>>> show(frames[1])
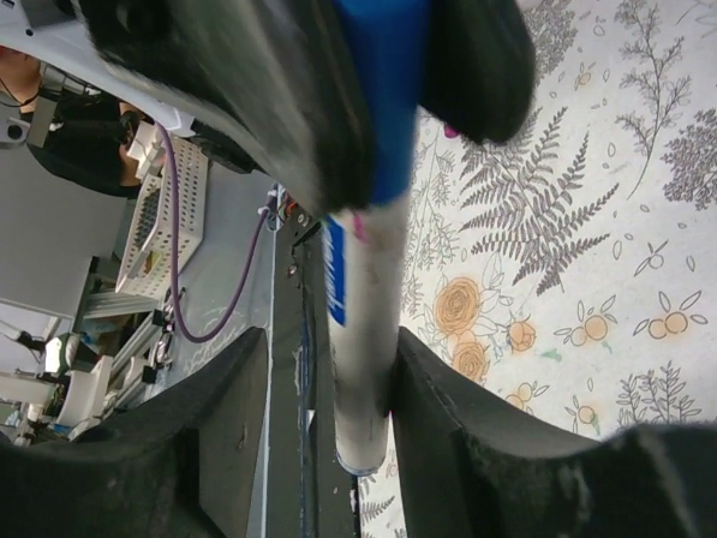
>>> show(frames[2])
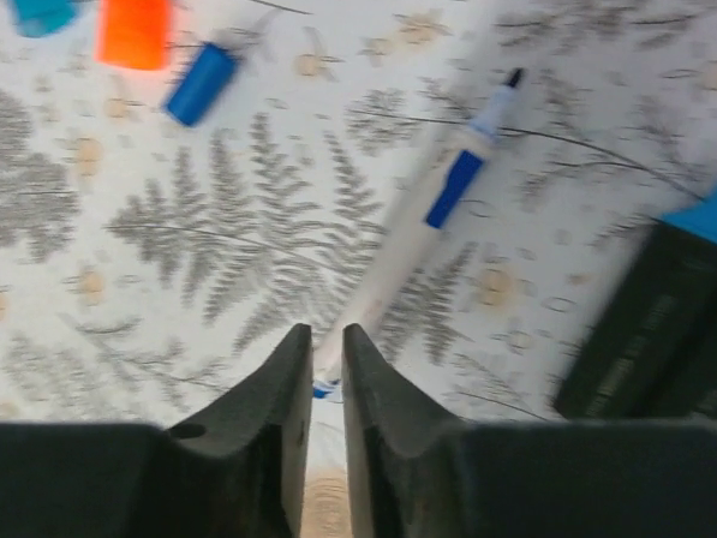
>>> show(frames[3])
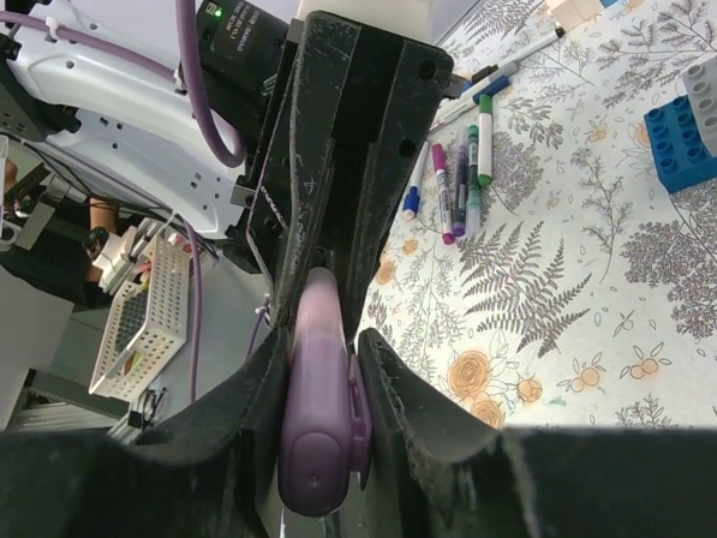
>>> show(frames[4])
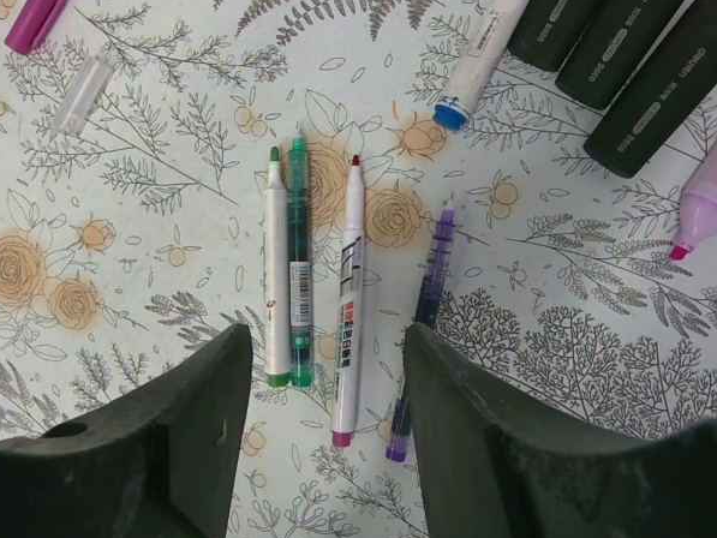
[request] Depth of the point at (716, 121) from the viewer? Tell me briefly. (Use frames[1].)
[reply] In camera coordinates, the point at (716, 121) has a depth of 250mm.
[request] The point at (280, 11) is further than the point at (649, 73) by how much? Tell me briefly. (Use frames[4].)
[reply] The point at (280, 11) is farther from the camera than the point at (649, 73) by 33mm.
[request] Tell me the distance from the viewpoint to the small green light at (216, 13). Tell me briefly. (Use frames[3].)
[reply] The distance between the lens and the small green light at (216, 13) is 276mm.
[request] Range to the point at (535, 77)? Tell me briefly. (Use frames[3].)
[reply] Along the camera's viewing axis, the point at (535, 77) is 535mm out.
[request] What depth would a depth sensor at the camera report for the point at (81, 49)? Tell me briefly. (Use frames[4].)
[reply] The estimated depth of the point at (81, 49) from the camera is 262mm.
